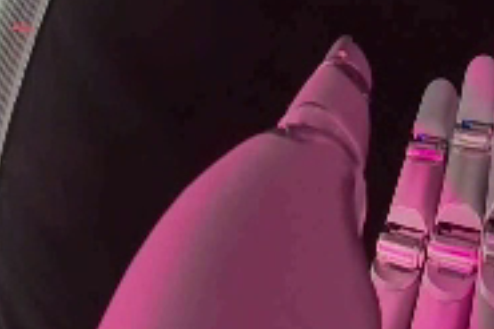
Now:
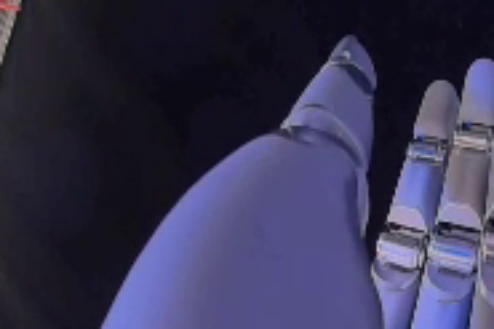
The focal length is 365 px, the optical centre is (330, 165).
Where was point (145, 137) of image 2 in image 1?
[161, 167]
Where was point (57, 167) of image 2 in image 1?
[73, 191]
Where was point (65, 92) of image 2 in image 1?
[81, 117]
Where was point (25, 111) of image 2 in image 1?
[42, 133]
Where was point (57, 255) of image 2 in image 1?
[72, 279]
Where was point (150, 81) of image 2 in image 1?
[166, 111]
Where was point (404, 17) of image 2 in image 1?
[422, 51]
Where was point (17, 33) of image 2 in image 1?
[35, 55]
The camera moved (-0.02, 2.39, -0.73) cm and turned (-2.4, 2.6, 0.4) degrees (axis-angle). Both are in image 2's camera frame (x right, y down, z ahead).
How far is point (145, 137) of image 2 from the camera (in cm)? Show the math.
In image 1: (161, 167)
Lens distortion: too large to triangulate
Depth ≈ 74.1 cm
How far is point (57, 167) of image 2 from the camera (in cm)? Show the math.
In image 1: (73, 191)
Lens distortion: too large to triangulate
Depth ≈ 82.7 cm
